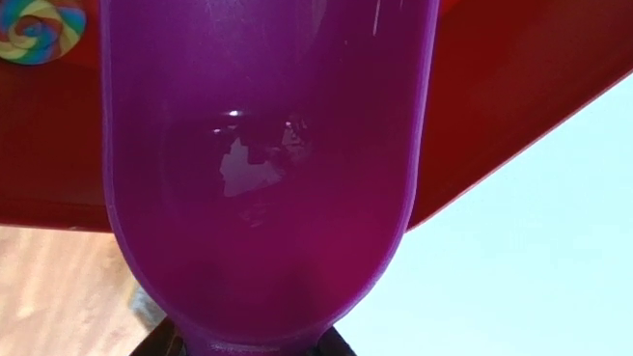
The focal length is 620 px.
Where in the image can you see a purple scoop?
(269,111)

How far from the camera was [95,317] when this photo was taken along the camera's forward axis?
0.524 metres

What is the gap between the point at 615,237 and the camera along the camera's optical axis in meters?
0.569

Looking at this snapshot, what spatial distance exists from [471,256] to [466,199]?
0.202ft

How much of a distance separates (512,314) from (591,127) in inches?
8.08

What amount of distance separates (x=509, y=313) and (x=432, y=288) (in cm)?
8.5

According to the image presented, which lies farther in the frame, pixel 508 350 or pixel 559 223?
pixel 508 350

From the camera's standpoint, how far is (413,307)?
28.54 inches

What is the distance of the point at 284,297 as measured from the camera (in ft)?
0.366

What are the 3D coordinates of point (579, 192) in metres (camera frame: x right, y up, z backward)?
(0.228, -0.014, -0.575)

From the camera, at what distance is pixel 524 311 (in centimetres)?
64.2

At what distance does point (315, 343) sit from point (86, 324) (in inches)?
18.52

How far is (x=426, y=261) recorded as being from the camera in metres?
0.695

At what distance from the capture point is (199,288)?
10.9 centimetres

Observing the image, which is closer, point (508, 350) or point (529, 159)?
point (529, 159)

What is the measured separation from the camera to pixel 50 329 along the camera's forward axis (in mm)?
470

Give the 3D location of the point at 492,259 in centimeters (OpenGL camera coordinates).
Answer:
(17.5, -8.3, -64.6)
